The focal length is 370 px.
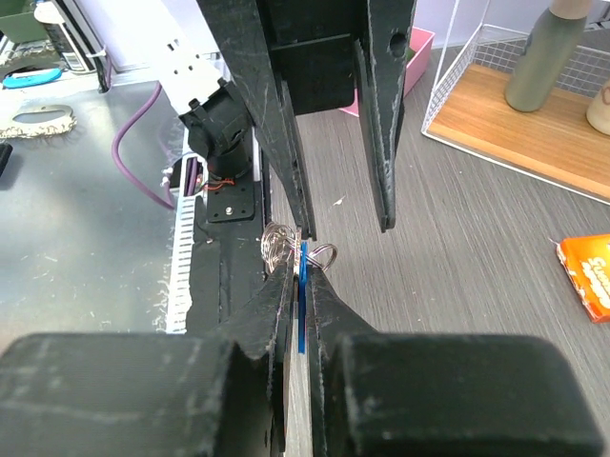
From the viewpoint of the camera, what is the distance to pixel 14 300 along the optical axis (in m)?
0.505

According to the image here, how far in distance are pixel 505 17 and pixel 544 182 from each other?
390 millimetres

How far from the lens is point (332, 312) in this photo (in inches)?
3.67

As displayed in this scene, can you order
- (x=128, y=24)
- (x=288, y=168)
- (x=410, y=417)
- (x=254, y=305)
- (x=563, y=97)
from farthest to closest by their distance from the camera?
(x=563, y=97)
(x=128, y=24)
(x=288, y=168)
(x=254, y=305)
(x=410, y=417)

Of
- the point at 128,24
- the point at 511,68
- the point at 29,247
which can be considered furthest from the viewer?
the point at 511,68

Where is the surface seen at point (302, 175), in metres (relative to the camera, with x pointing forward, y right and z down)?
(0.177, -0.002, -0.025)

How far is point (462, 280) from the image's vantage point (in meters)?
0.469

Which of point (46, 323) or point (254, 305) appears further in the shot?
point (46, 323)

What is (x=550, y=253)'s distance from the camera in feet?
1.564

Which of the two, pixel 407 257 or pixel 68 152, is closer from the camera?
pixel 407 257

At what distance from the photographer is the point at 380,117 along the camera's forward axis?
16.3 cm

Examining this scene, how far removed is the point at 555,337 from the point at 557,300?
1.85 inches

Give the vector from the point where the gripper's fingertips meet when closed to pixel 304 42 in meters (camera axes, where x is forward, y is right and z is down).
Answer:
(0.024, 0.002, -0.105)

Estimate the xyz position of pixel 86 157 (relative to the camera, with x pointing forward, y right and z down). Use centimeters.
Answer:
(63.4, -37.7, -12.1)

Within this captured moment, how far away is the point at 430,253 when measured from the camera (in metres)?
0.492

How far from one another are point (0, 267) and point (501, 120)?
30.96 inches

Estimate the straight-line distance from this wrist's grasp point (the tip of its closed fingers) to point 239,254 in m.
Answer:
0.374

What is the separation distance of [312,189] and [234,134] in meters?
0.142

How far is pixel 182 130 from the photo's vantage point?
2.117 ft

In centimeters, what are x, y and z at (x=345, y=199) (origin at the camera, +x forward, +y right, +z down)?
(54.7, 5.7, -4.2)

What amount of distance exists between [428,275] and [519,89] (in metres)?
0.334

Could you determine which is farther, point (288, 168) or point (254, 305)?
point (288, 168)

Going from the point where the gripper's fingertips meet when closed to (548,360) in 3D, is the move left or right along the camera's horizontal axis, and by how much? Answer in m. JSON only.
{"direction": "right", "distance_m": 0.024}

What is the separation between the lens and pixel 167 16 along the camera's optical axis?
0.414 meters

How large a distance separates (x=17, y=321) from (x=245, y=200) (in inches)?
13.44

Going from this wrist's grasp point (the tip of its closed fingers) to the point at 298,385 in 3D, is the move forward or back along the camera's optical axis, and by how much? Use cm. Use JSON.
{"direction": "forward", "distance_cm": 27.3}

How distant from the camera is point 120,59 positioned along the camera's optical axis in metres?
0.733
